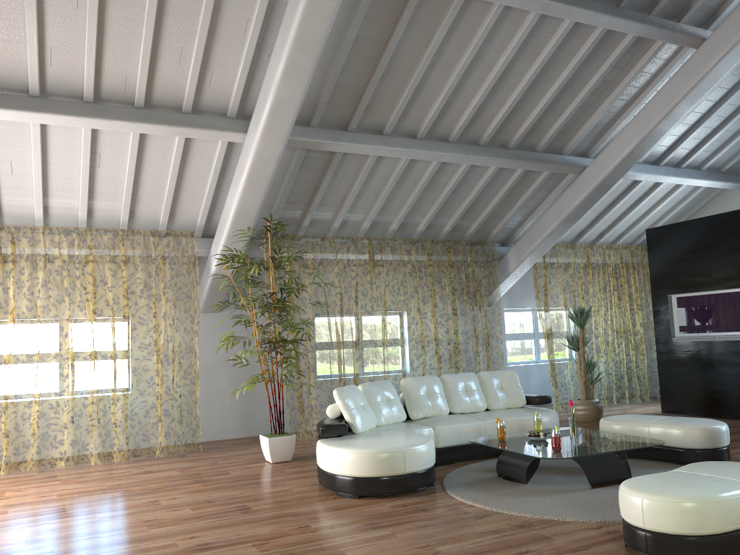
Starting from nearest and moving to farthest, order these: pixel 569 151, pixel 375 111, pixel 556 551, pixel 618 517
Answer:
pixel 556 551, pixel 618 517, pixel 375 111, pixel 569 151

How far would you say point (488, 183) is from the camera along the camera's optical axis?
27.5 ft

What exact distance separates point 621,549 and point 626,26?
4893 mm

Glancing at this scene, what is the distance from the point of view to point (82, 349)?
43.9 ft

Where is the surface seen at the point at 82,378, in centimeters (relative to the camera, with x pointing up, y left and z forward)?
(-211, 600, 1339)

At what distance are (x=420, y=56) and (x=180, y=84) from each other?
2306 millimetres

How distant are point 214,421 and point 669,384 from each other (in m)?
6.18

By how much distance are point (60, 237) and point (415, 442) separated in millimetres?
11266

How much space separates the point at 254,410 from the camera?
8.51 meters

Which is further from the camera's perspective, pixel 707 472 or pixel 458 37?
pixel 458 37

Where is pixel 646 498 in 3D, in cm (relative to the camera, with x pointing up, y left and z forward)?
(-113, -142, 329)

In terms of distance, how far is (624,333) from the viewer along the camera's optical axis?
17127 mm

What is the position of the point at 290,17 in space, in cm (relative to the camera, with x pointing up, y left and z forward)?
(203, 62, 501)

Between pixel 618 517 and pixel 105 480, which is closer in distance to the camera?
pixel 618 517

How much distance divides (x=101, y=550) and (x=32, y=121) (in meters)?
3.65

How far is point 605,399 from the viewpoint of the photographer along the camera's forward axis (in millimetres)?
15864

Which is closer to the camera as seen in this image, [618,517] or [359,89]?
[618,517]

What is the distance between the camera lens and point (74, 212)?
701 cm

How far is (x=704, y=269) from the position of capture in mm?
8377

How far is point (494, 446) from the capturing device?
5.12m

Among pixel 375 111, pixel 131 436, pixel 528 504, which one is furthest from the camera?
pixel 131 436

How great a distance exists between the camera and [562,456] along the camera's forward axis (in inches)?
180

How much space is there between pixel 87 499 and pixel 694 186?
911cm
